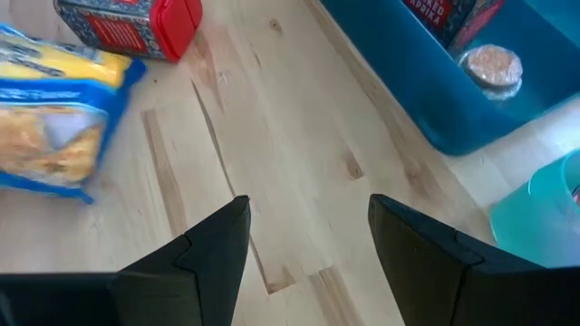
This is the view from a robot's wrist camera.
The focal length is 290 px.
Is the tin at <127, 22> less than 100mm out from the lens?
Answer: No
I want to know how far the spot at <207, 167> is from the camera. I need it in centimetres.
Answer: About 20.5cm
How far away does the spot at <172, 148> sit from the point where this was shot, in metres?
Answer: About 0.211m
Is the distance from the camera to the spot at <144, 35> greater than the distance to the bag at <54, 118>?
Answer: Yes
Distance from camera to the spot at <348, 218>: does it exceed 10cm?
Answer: Yes
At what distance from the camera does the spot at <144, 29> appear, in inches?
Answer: About 8.2in
